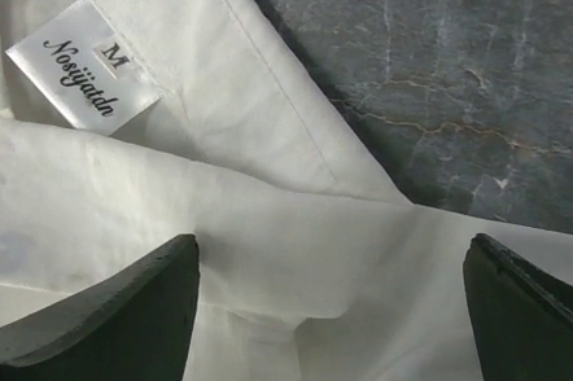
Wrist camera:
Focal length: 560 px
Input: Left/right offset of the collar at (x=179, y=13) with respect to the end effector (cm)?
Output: 4.1 cm left
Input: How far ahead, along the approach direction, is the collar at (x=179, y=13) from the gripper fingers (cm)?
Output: ~5.0 cm
